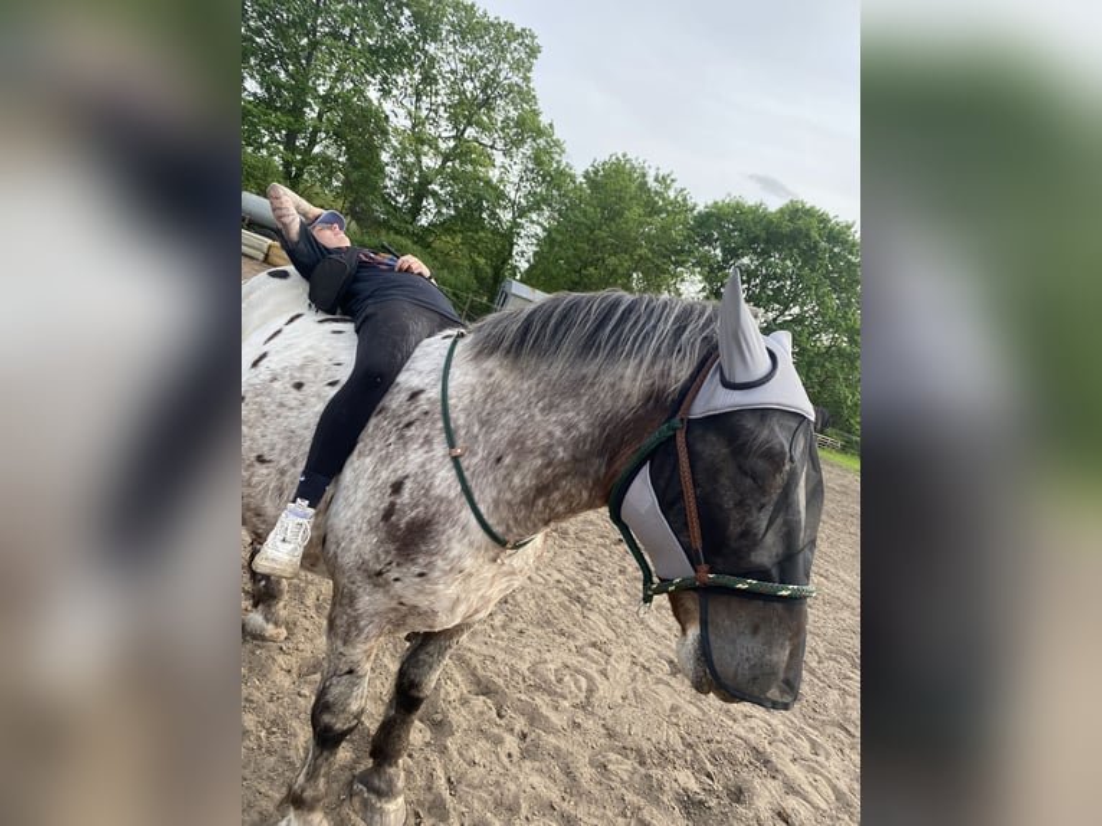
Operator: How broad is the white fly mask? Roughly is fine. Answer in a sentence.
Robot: The white fly mask has a width of 39 centimeters.
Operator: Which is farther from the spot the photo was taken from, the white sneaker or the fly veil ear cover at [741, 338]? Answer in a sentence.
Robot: Between the white sneaker and the fly veil ear cover at [741, 338], the one lying at greater depth is the white sneaker.
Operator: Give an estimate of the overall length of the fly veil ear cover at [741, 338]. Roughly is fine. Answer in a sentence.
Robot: Measured along its longest side, the fly veil ear cover at [741, 338] is about 21 centimeters.
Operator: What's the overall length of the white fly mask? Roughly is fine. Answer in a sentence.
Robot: The span of the white fly mask along its longest direction is 77 centimeters.
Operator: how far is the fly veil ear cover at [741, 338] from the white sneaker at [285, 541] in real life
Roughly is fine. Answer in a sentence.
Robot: The distance of the white sneaker at [285, 541] from the fly veil ear cover at [741, 338] is about 104 centimeters.
